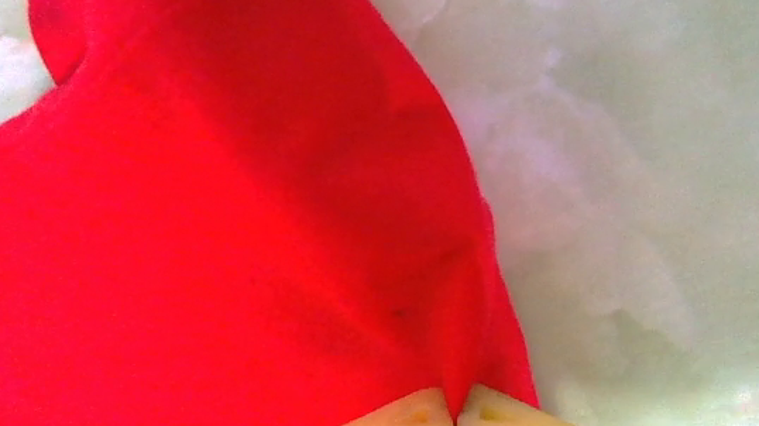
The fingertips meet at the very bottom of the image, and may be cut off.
The lateral move that lines the hand up with the red cloth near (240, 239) is 4 centimeters to the left.
In the tool frame, the up-or-down offset from the tool line to the red cloth is 2 centimeters up.
